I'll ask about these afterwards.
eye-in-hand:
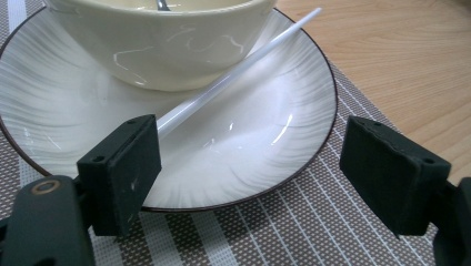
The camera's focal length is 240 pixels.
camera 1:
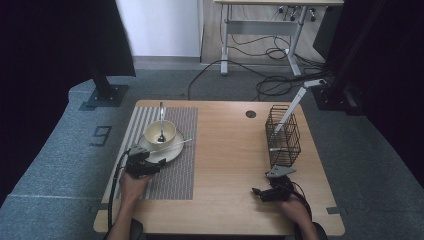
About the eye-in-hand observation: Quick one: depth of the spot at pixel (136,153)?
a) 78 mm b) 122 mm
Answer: a
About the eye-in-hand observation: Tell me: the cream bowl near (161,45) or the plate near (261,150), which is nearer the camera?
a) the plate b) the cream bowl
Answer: b
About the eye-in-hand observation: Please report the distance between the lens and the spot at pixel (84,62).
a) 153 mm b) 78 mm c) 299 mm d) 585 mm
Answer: a
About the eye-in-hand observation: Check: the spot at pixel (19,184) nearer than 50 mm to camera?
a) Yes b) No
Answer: b
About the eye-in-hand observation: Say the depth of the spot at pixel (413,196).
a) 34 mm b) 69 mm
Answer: b
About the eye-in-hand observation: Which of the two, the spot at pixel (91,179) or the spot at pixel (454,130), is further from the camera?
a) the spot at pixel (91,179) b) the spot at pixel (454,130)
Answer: b
